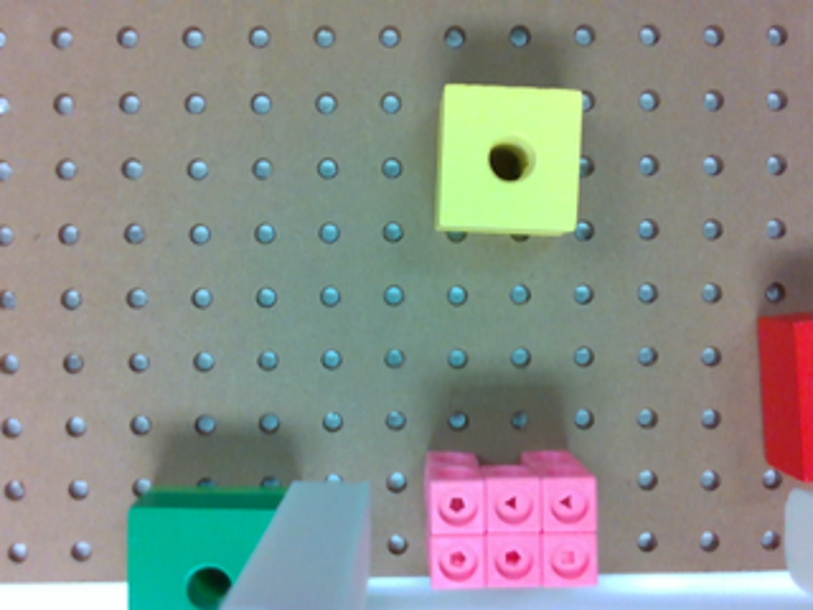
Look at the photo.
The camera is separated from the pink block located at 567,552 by 11 inches.
